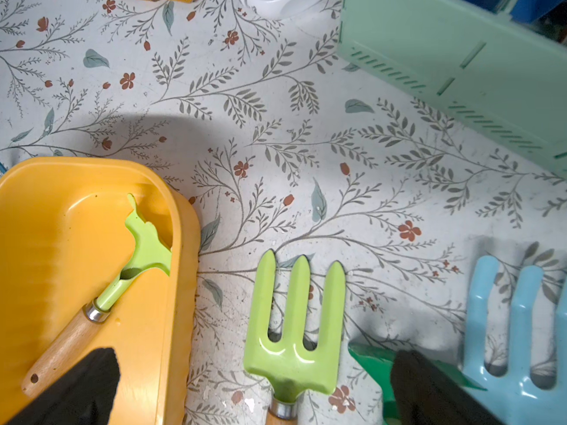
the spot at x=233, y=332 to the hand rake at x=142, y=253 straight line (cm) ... 10.0
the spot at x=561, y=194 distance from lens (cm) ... 22.4
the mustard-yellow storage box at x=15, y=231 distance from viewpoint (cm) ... 22.3
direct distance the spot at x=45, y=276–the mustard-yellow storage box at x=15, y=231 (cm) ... 4.9
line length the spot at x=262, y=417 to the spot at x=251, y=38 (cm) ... 29.9
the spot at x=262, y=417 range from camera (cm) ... 23.7
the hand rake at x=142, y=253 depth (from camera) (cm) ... 24.8
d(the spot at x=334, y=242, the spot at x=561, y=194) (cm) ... 15.9
